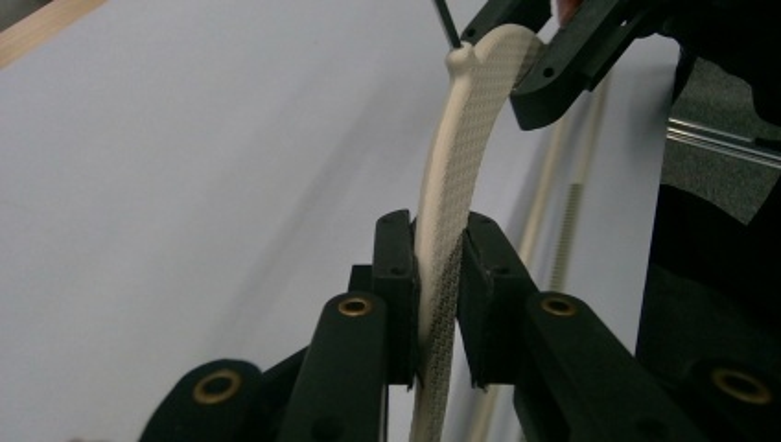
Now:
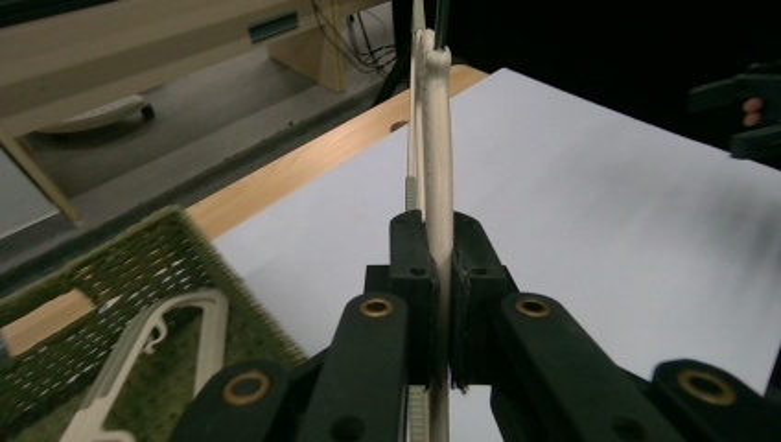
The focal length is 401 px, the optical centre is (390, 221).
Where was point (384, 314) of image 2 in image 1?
on the gripper
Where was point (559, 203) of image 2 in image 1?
[325, 86]
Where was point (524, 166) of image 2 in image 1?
[273, 41]
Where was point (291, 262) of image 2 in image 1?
out of view
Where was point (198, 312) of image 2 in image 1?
out of view
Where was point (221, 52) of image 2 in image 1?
out of view
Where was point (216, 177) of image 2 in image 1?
out of view
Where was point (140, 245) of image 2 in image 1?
out of view
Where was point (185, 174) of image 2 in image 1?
out of view
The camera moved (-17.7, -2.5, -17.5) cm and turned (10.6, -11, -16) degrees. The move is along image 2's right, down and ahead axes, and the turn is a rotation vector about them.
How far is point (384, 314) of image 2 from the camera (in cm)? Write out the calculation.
Same point in image 1: it moves with the camera, so can't triangulate
Estimated depth ≈ 6.8 cm
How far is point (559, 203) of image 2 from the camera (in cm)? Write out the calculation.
Same point in image 1: (325, 86)
Lens distortion: small
Without the rotation = (325, 86) rotated by (-10.6, 11, 16) degrees = (431, 163)
Shift in x = 431 - 559 = -128 px
Pixels from centre = 431 - 390 = 41 px
Depth = (focal length × move right - pixels from centre × move ahead) / shift = (401 × (-17.7) - 41 × (-17.5)) / (-128) = (-7097.7 - (-717.5)) / (-128) = -6380.2 / (-128) = 49.8 cm
